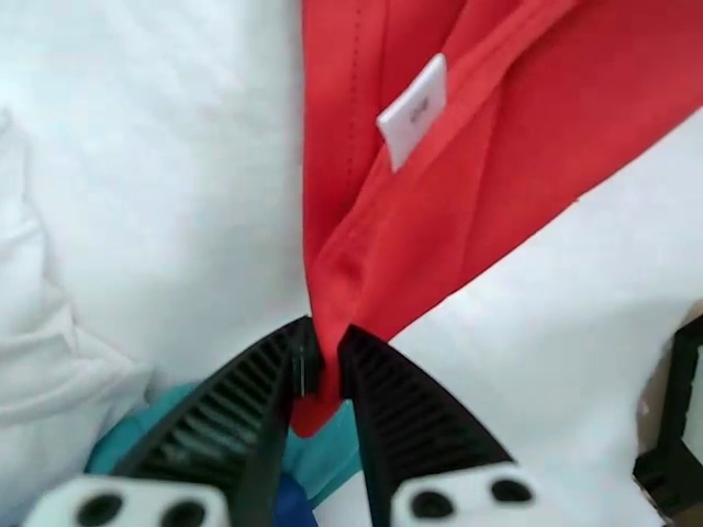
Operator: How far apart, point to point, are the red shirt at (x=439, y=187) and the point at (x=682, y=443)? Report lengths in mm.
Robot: 162
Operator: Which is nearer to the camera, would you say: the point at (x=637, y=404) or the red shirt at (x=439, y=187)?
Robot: red shirt at (x=439, y=187)
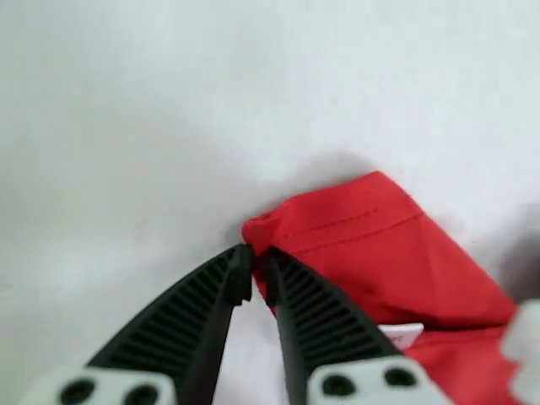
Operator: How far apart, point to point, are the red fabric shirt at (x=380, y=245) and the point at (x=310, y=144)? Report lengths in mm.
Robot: 42
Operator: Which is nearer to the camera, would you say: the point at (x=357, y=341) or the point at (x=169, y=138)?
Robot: point at (x=357, y=341)
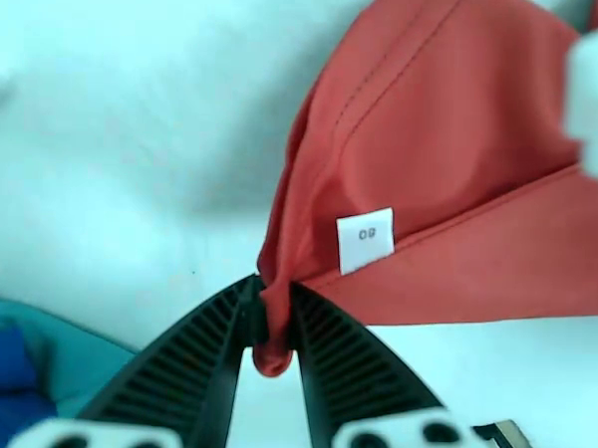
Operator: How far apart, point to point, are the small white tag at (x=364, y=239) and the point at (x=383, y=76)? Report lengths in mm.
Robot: 56
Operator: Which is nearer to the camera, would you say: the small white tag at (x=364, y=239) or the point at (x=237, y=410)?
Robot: small white tag at (x=364, y=239)
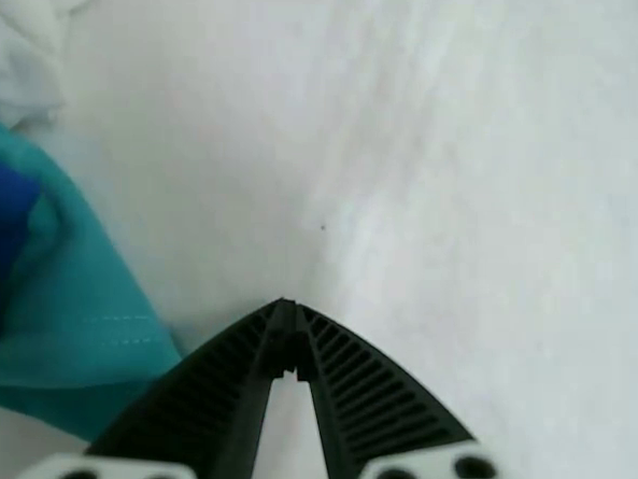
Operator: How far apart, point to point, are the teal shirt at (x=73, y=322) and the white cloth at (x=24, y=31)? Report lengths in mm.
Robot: 67
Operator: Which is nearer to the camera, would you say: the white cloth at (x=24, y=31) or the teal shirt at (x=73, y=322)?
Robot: white cloth
